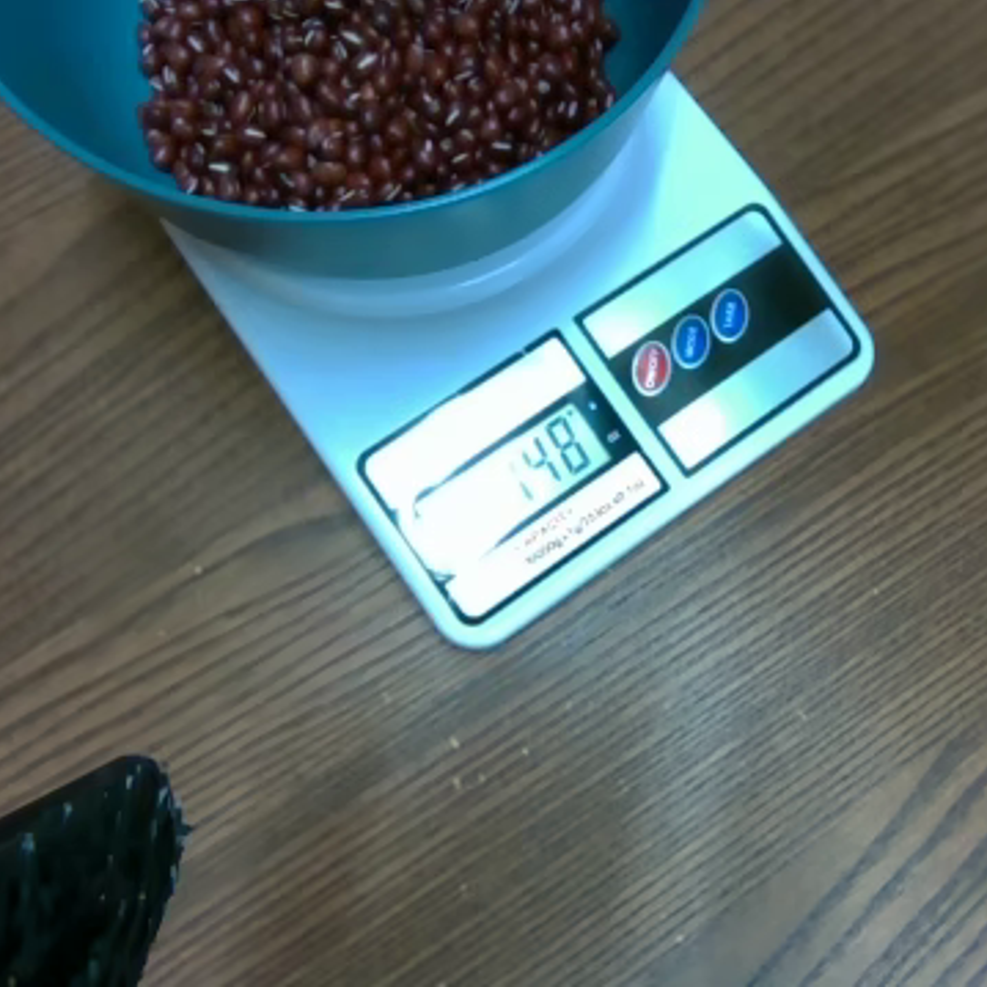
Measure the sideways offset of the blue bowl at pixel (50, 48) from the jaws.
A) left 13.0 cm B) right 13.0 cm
A) left 13.0 cm
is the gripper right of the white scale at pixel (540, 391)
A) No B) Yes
B) Yes
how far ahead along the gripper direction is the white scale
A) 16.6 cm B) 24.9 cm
A) 16.6 cm
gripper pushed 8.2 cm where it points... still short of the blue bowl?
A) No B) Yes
B) Yes
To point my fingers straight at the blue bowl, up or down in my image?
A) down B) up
B) up
